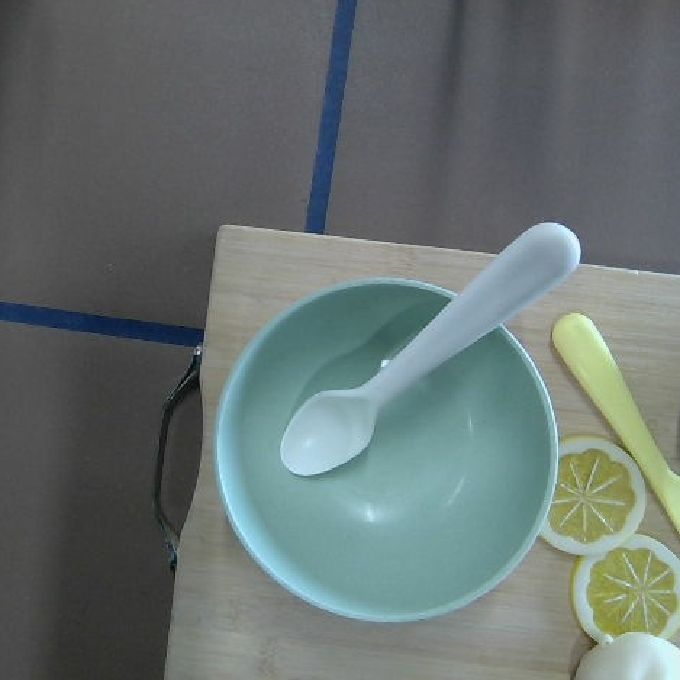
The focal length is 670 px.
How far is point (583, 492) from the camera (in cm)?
33.6
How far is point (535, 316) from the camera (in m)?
0.338
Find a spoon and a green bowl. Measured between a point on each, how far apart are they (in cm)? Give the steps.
Spoon: pixel (331, 429), depth ≈ 30.6 cm
Green bowl: pixel (397, 535), depth ≈ 30.4 cm
Offset across the image ≈ 5.6 cm
Depth offset = 30.6 − 30.4 = 0.2 cm
Distance = √(offset across the image² + depth offset²) = √(5.6² + 0.2²) = 5.6 cm
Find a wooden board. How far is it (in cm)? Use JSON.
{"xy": [239, 628], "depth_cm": 34.1}
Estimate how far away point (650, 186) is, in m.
0.347
